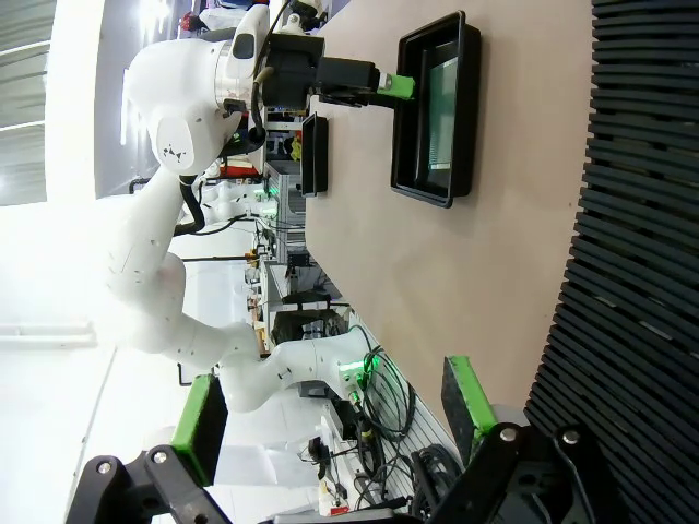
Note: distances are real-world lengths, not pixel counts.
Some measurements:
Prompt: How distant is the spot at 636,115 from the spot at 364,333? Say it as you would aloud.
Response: nine hundred fifty millimetres

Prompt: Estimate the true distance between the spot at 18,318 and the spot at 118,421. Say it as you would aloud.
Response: two thousand one hundred seventy-nine millimetres

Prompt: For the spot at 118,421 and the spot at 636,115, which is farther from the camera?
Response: the spot at 118,421

